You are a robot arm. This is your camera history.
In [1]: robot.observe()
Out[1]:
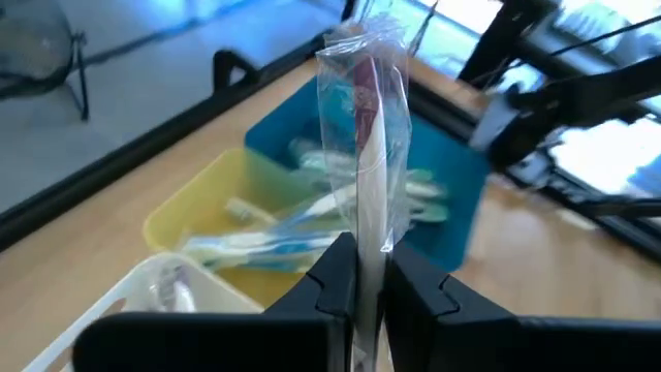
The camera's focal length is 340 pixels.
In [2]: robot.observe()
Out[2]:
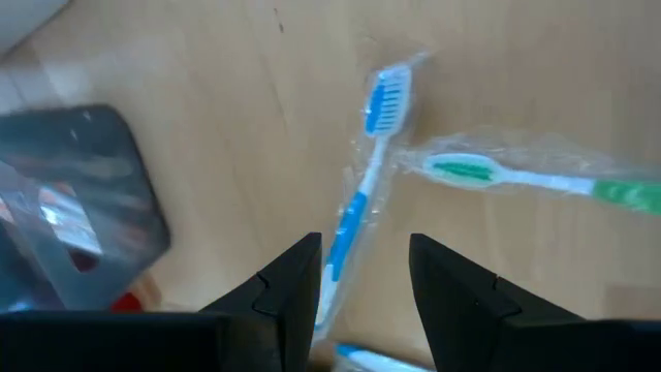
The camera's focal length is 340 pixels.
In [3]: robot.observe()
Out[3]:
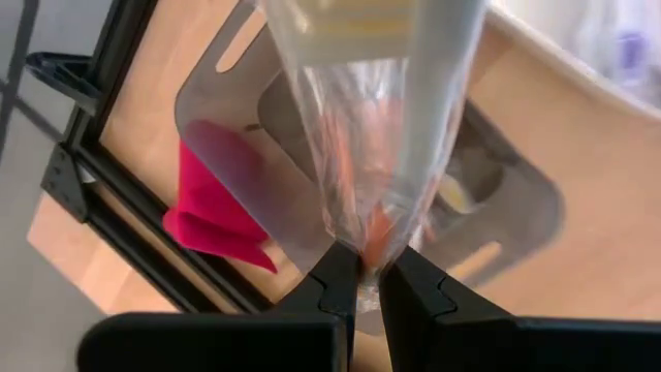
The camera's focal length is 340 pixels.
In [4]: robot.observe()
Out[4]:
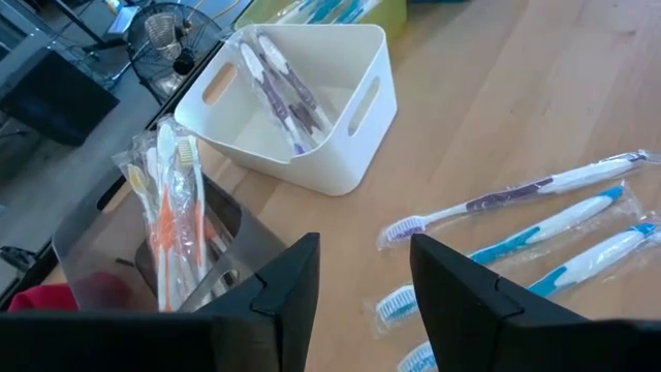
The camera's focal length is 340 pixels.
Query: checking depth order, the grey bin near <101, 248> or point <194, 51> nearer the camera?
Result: The grey bin near <101, 248>
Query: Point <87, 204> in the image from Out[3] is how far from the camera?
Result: ~0.33 m
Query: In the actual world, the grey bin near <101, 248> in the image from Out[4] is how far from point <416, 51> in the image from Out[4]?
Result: ~0.40 m
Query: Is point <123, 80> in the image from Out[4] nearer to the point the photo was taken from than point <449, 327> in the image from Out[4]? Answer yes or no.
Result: No
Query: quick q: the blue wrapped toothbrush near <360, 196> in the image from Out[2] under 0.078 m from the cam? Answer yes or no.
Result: No
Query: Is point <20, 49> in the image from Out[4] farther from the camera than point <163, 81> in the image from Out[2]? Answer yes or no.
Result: Yes
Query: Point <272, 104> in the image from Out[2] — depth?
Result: ~0.18 m
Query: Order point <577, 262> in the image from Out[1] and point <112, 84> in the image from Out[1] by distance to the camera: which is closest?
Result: Point <577, 262> in the image from Out[1]
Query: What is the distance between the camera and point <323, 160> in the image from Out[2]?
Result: ~0.18 m
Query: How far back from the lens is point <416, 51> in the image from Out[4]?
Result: ~0.37 m
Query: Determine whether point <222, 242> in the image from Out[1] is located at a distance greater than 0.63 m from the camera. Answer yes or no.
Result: No
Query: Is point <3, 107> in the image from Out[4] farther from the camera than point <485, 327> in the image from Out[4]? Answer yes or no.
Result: Yes
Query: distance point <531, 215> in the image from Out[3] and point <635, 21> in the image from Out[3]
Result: ~0.12 m
